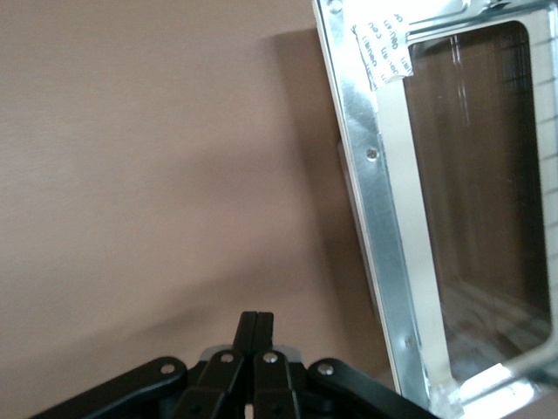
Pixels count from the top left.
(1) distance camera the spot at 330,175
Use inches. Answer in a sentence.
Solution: The spot at 330,175 has a depth from the camera of 9 in.
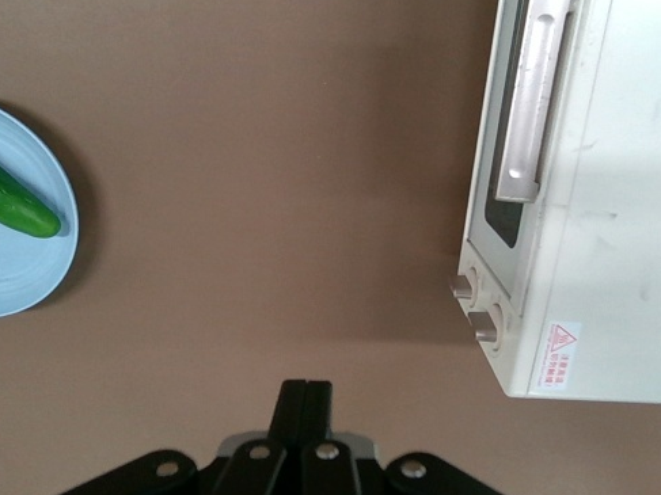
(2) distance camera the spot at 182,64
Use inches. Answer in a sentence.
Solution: The spot at 182,64 has a depth from the camera of 19 in.
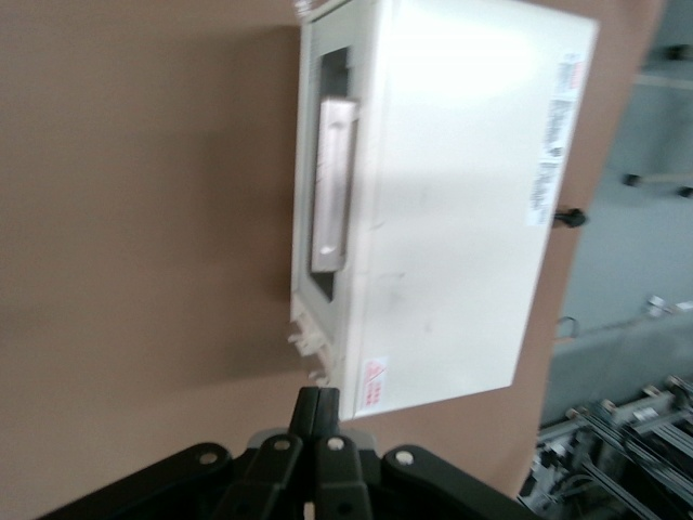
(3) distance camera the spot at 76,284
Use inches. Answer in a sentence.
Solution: The spot at 76,284 has a depth from the camera of 17 in.
